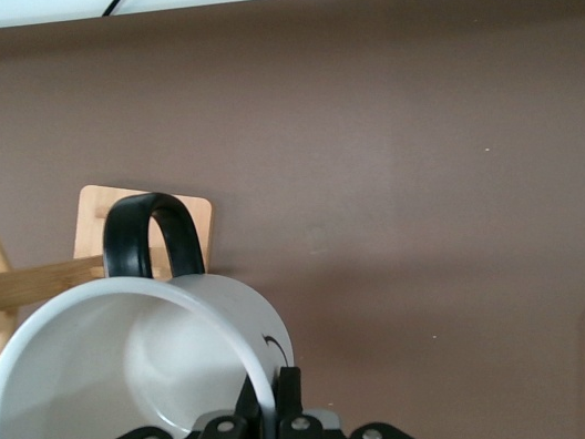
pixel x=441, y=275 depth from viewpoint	482 millimeters
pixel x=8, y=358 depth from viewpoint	150 millimeters
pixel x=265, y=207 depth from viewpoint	500 millimeters
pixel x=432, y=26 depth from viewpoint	485 millimeters
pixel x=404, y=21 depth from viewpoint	487 millimeters
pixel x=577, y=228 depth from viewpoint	469 millimeters
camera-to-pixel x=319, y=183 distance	495 millimeters
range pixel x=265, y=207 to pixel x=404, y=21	265 millimeters
